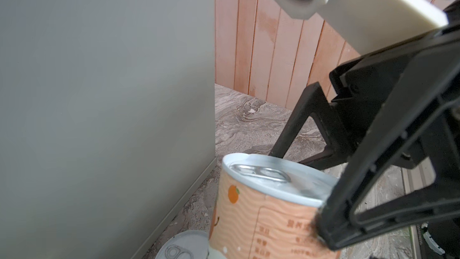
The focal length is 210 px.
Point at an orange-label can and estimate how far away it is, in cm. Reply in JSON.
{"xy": [273, 233], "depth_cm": 8.6}
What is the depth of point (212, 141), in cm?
37.1
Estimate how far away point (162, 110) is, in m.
0.229
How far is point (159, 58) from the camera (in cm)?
20.2
